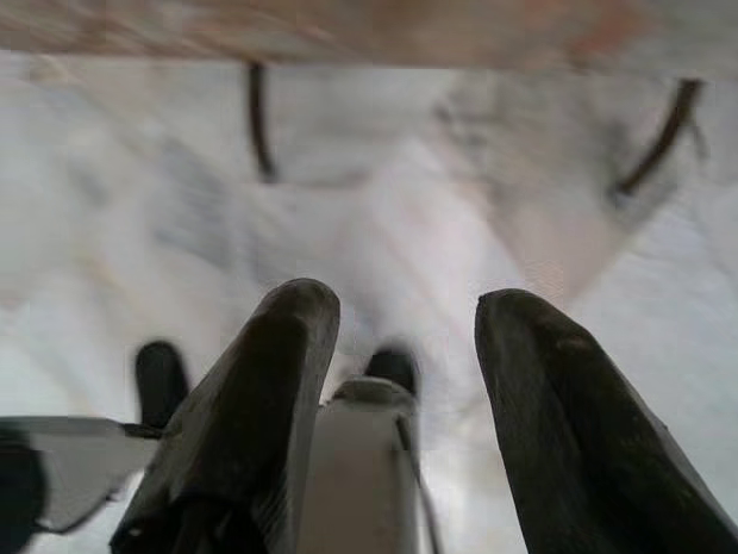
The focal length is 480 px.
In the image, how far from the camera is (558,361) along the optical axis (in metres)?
0.07

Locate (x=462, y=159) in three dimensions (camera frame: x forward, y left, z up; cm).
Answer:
(67.8, -13.2, 16.7)

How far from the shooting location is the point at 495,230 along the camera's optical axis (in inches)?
26.72

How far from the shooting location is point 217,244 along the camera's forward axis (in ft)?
2.20

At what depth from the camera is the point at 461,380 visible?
67.4 centimetres

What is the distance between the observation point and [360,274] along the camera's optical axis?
26.57 inches

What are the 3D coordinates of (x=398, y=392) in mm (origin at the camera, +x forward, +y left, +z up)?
(366, -22, -88)

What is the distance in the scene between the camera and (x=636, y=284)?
0.68 meters

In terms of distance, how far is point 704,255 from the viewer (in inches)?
27.09

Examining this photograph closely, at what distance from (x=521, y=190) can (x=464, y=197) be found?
0.271ft

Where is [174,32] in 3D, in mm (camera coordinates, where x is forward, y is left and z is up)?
(359, 147, 184)

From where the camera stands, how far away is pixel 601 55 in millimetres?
369

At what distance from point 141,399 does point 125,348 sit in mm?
96

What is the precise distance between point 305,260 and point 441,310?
203 mm

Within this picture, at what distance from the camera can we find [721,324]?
68.9cm

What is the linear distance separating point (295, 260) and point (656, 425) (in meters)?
0.62

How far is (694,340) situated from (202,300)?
0.71 metres

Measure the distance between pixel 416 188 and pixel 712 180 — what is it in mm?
433
